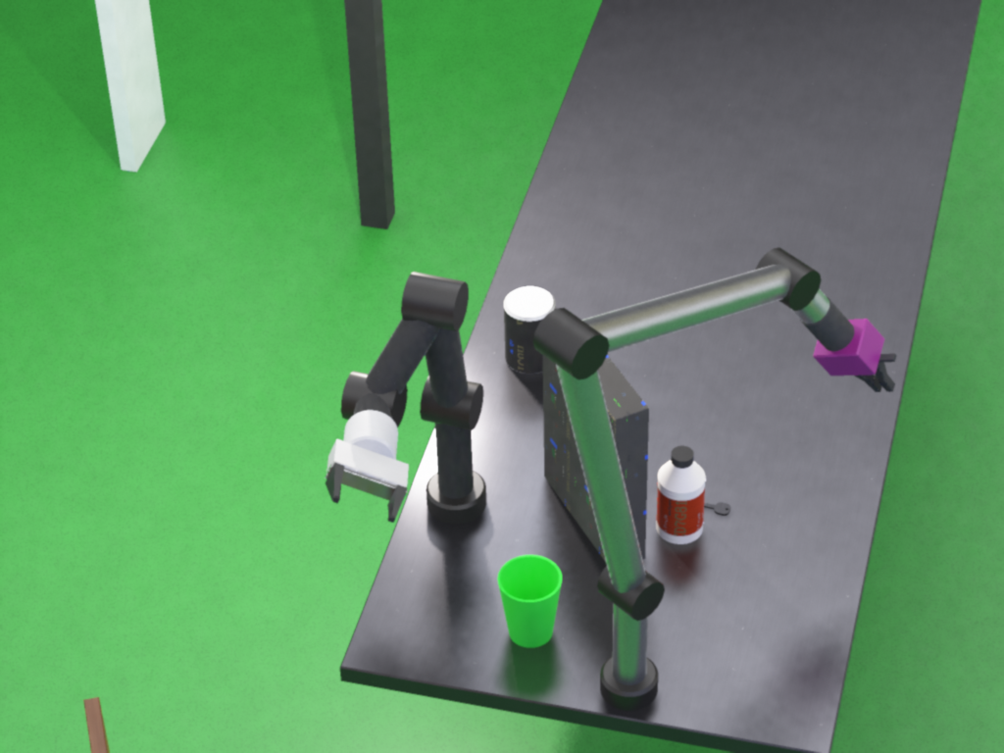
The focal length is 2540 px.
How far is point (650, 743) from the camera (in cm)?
397.1
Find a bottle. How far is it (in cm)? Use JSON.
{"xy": [680, 497], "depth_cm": 335.1}
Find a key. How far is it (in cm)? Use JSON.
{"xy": [719, 508], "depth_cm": 345.4}
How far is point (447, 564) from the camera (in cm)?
339.2
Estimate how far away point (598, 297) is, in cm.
379.0
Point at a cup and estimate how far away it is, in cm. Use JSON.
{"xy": [529, 598], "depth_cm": 330.1}
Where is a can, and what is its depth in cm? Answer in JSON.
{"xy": [524, 326], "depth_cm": 360.0}
